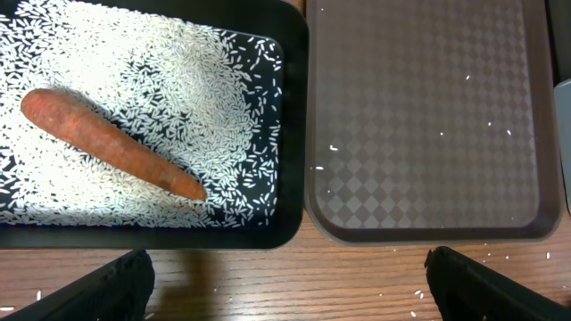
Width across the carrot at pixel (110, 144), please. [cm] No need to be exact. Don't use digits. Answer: two centimetres
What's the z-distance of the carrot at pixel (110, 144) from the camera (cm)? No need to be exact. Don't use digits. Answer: nineteen centimetres
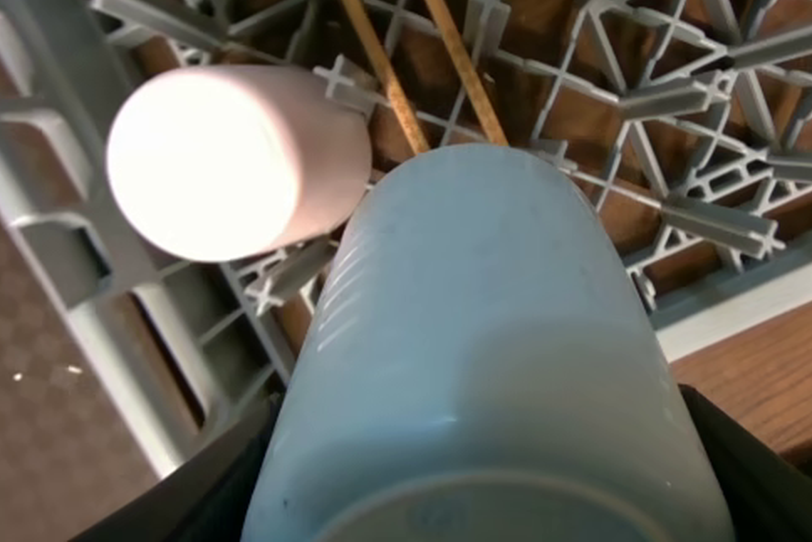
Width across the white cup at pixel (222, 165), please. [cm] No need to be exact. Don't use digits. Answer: six centimetres
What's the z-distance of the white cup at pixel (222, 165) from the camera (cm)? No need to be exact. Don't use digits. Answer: sixteen centimetres
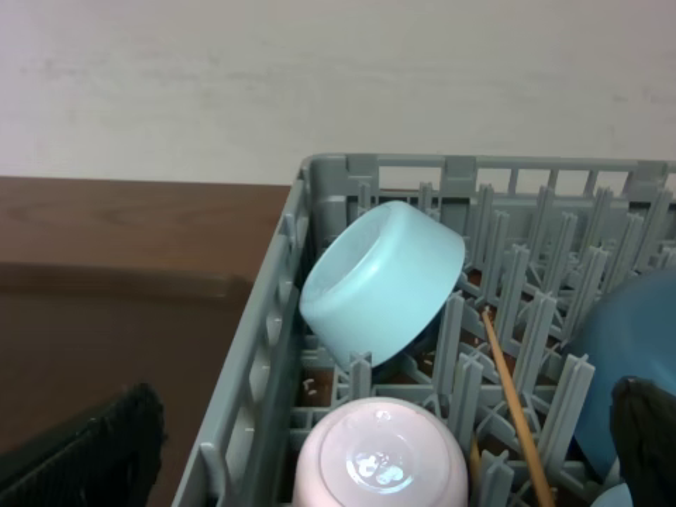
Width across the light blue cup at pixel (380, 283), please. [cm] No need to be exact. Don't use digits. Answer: ten centimetres
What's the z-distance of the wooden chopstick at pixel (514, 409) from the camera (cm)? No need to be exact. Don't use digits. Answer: twenty-eight centimetres
